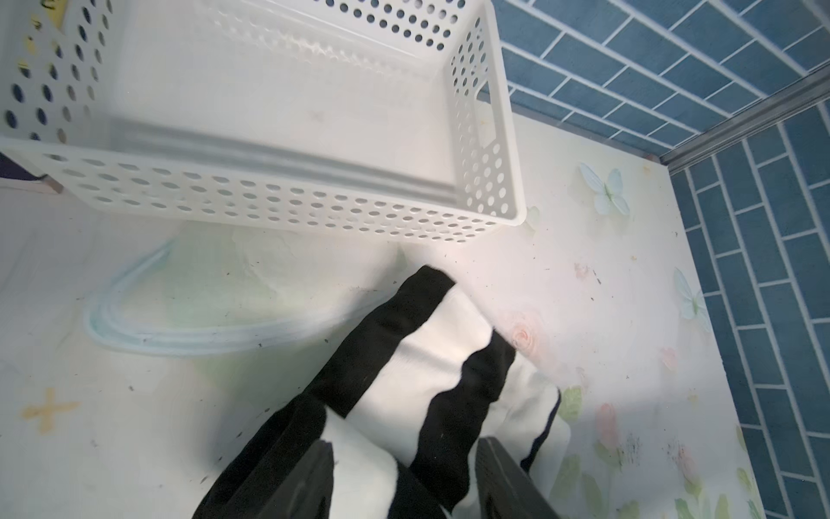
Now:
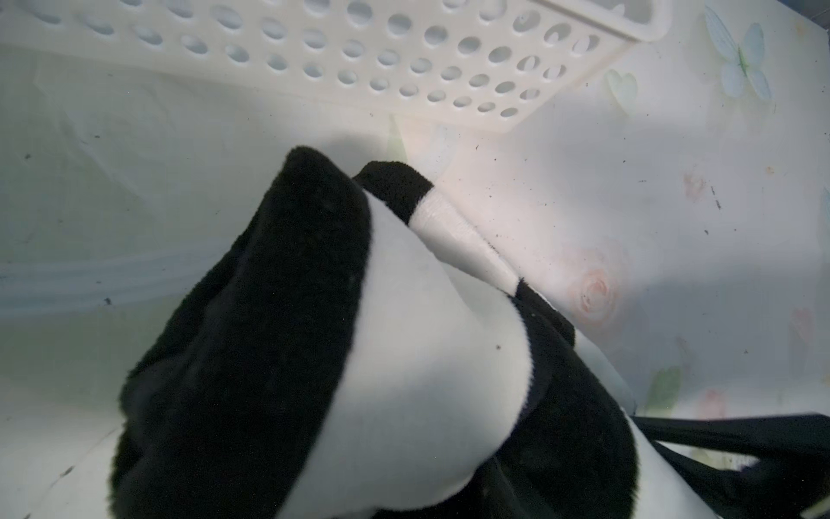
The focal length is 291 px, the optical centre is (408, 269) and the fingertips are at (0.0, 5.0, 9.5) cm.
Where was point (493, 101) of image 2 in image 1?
[452, 237]
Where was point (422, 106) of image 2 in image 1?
[415, 239]
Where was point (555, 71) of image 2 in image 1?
[480, 229]
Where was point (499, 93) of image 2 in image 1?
[455, 235]
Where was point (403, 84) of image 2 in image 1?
[406, 233]
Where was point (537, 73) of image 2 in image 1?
[472, 230]
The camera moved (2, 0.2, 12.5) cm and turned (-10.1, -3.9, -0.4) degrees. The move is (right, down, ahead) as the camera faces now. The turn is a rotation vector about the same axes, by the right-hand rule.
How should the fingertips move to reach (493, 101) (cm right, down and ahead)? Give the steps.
In image 1: (452, 237)
Lens distortion: small
With the camera's turn undone = (452, 237) rotated by (10.1, 3.9, 0.4) degrees = (475, 183)
Disparity in y = 183 − 101 = 82 px
Pixels from centre = 183 − 269 = -86 px
Depth = (focal length × move down − pixels from centre × move ahead) ÷ disparity = (291 × 0.2 − (-86) × 12.5) ÷ 82 = (58.2 − (-1075)) ÷ 82 = 1133.2 ÷ 82 = 13.8 cm
Right of the camera ≈ 4.1 cm
Down from the camera ≈ -7.4 cm
From the fingertips = (right, down, depth) − fingertips = (4.1, -7.4, 13.8) − (0.0, 5.0, 9.5) = (4.1, -12.4, 4.3) cm
Would closing now pinch that exact spot? no
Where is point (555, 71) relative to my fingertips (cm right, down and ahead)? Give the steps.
In image 1: (480, 229)
Lens distortion: small
With the camera's turn undone = (480, 229) rotated by (10.1, 3.9, 0.4) degrees = (505, 174)
Disparity in y = 174 − 71 = 103 px
Pixels from centre = 174 − 269 = -95 px
Depth = (focal length × move down − pixels from centre × move ahead) ÷ disparity = (291 × 0.2 − (-95) × 12.5) ÷ 103 = (58.2 − (-1187.5)) ÷ 103 = 1245.7 ÷ 103 = 12.1 cm
Right of the camera ≈ 6.1 cm
Down from the camera ≈ -7.8 cm
From the fingertips = (right, down, depth) − fingertips = (6.1, -7.8, 12.1) − (0.0, 5.0, 9.5) = (6.1, -12.8, 2.6) cm
Would closing now pinch that exact spot? no
